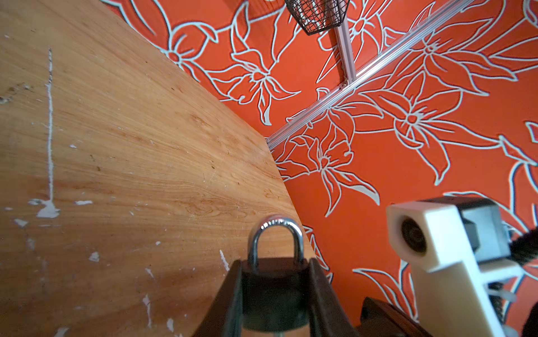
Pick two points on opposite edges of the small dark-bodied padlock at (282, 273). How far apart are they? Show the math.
Actual span ≈ 2.8 cm
Edges: (242, 274), (307, 273)
Apparent span = √((307 - 242)² + (274 - 273)²) = 65 px
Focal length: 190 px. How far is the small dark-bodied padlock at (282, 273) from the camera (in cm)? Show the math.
Distance = focal length × actual span / apparent span = 190 × 2.8 / 65 = 8.2 cm
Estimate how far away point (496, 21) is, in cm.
56.6
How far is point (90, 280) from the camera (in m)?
0.134
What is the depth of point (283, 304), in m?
0.075
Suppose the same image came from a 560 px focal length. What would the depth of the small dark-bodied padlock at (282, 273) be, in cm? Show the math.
Distance = focal length × actual span / apparent span = 560 × 2.8 / 65 = 24.1 cm
